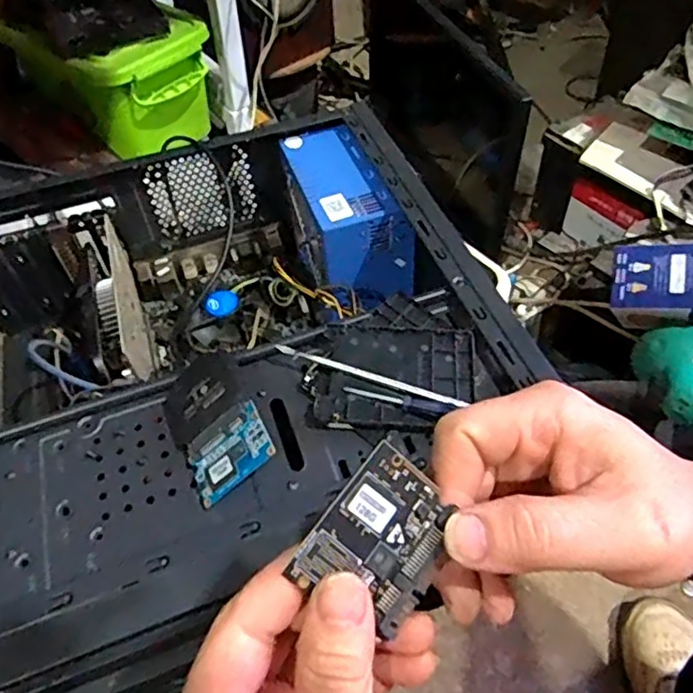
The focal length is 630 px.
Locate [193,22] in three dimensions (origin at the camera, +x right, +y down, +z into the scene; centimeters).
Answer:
(-21.4, -45.1, 85.2)

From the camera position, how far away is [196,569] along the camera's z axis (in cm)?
34.2

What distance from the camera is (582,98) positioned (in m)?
1.395

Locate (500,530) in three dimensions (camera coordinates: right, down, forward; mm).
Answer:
(51, 60, 216)

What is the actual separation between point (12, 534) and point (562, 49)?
1.599 m

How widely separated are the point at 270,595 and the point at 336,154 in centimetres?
47.5

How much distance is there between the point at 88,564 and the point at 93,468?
6.3 cm

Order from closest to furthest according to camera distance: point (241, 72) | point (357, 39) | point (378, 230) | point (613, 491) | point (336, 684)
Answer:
point (336, 684) < point (613, 491) < point (378, 230) < point (241, 72) < point (357, 39)

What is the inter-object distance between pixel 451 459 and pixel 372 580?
51 millimetres

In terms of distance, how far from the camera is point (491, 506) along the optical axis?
0.220 meters

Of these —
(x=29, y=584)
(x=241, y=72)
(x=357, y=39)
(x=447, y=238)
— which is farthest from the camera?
(x=357, y=39)

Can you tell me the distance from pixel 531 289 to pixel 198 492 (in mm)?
807

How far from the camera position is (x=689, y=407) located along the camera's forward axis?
2.206 feet

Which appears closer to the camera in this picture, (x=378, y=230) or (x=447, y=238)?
(x=447, y=238)

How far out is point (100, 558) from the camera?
1.179 ft

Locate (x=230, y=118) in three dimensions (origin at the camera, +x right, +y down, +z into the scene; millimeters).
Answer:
(-182, -359, 972)

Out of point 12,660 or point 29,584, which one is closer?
point 12,660

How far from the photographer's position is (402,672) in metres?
0.223

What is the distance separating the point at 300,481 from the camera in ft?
1.273

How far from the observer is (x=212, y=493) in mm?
372

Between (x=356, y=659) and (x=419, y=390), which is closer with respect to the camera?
(x=356, y=659)

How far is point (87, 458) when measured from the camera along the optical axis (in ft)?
1.325

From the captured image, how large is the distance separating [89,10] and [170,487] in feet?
2.345
